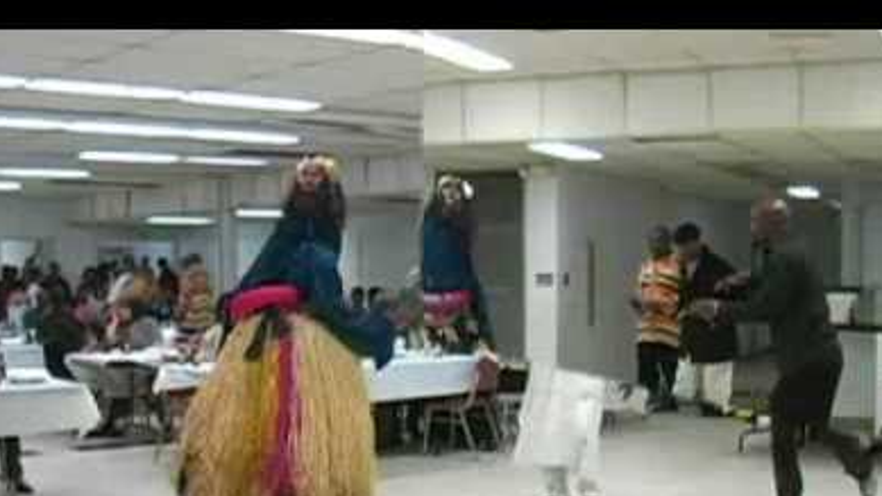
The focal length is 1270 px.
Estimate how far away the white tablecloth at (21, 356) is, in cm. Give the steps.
Edges: (0, 352), (43, 353)
Actual span ≈ 29.0 cm
Apparent span = √((43 - 0)² + (353 - 352)²) = 43 px
Distance = focal length · actual span / apparent span = 1270 · 29.0 / 43 = 856.5 cm
